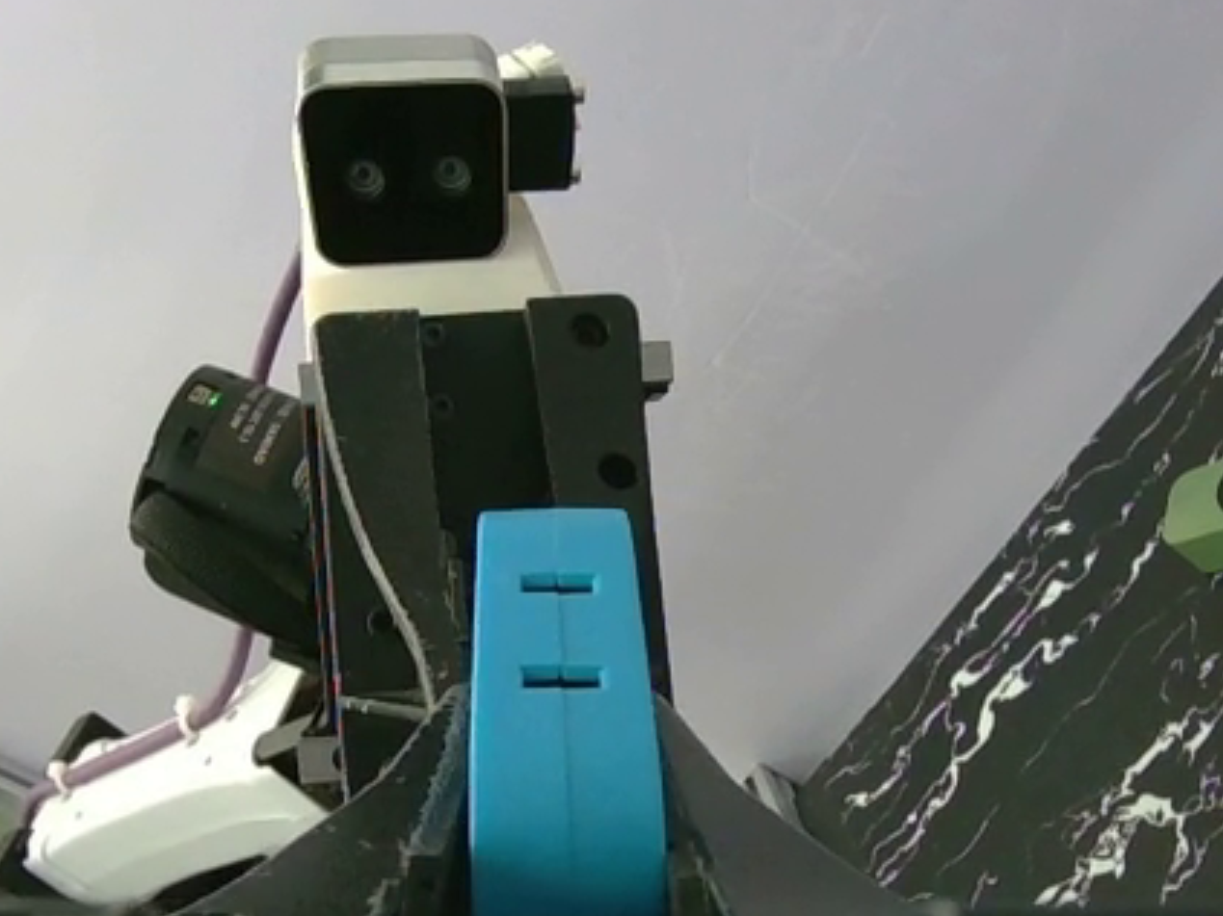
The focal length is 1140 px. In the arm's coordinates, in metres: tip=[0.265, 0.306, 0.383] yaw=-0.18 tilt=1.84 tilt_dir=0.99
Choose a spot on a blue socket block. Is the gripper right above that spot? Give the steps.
Blue socket block: at (565, 816)
Going straight down, the gripper lands: right of the picture
Gap right in the picture ≈ 0.016 m (measured parallel to the ground, though from here the point appears left of the landing spot)
Gap up in the picture ≈ -0.049 m
Picture right, in the arm's axes = (cos(yaw), sin(yaw)) = (cos(-0.18), sin(-0.18)) = (0.984, -0.179)
Picture up, in the arm's axes = (-sin(yaw), cos(yaw)) = (0.179, 0.984)
Move = gap right * picture right + gap up * picture up = 0.016 * (0.984, -0.179) + (-0.049) * (0.179, 0.984) = (0.007, -0.051) m
Goal = tip + move = (0.265, 0.306) + (0.007, -0.051) = (0.272, 0.255) m
Distance to move = sqrt(0.007^2 + (-0.051)^2) = 0.051 m
Lined up (within 0.02 m)? 0.051 >= 0.02, so no
